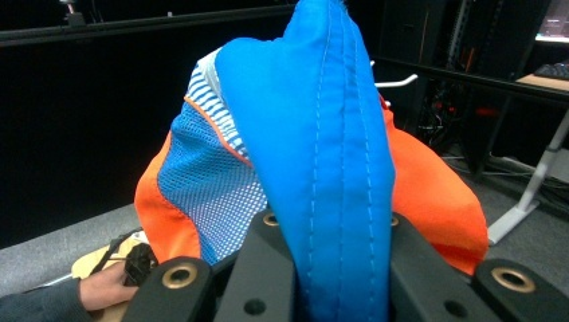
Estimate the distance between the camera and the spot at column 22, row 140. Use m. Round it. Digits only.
1.3
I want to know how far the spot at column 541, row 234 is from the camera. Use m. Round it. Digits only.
1.4
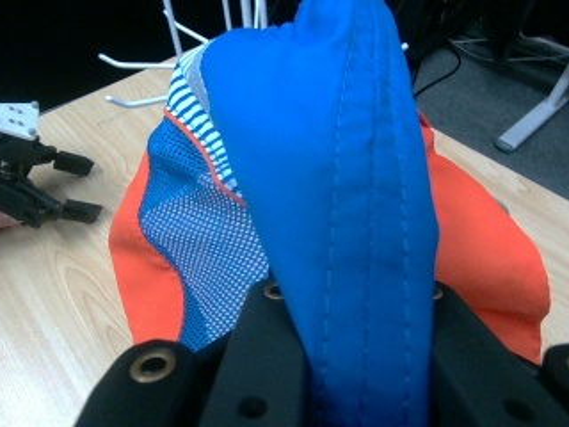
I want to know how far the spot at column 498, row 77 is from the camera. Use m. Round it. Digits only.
1.7
